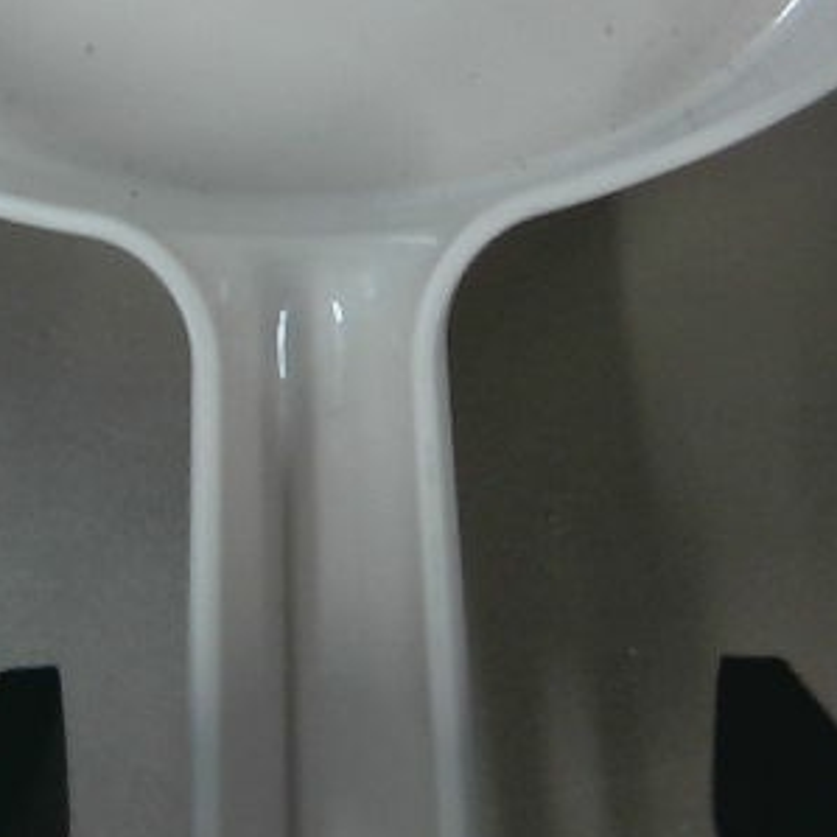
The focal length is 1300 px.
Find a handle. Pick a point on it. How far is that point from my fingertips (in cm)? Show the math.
Where the fingertips would meet: pixel (381, 712), depth: about 16.0 cm
Handle: pixel (331, 746), depth: about 15.1 cm
Ahead = object depth - fingertip depth = 15.1 - 16.0 = -0.9 cm
Right of the fingertips: about -0.6 cm
Down from the fingertips: about 0.1 cm
Distance = sqrt(ahead^2 + right^2 + down^2) = sqrt((-0.9)^2 + (-0.6)^2 + 0.1^2) = 1.1 cm
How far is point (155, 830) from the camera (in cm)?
21.1
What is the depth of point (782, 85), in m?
0.179
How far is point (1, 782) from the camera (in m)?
0.124
